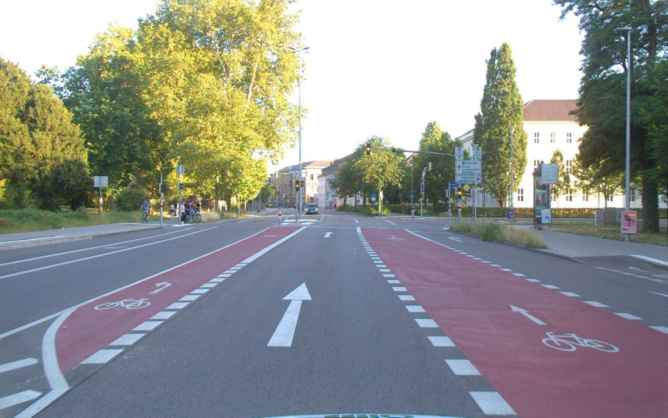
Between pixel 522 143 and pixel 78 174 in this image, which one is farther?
pixel 522 143

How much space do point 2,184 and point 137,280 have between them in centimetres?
4874

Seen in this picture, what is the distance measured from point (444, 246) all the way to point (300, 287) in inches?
462

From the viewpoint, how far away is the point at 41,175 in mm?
57165

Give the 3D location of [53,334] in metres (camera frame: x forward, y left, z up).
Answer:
(6.51, 3.32, -1.42)

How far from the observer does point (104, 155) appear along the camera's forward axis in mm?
73312

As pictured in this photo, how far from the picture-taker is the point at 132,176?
246 ft

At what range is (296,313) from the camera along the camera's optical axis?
7.73 m

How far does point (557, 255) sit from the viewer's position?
1923 centimetres

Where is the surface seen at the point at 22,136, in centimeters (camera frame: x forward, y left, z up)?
(5568, 3141, 654)

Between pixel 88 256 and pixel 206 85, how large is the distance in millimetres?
45374

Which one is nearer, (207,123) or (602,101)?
(602,101)

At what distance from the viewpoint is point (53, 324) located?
23.1ft

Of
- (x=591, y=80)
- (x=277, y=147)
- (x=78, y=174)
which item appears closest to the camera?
(x=591, y=80)

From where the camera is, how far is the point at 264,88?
66.7 metres

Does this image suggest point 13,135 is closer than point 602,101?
No

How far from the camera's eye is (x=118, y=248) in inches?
766

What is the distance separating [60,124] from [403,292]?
60414mm

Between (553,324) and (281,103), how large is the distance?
6509 centimetres

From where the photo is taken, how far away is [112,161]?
73.7 m

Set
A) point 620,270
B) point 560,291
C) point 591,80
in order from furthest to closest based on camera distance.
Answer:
point 591,80, point 620,270, point 560,291

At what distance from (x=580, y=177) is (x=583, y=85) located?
4226 centimetres

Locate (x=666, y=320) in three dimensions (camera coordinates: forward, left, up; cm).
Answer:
(790, -460, -153)
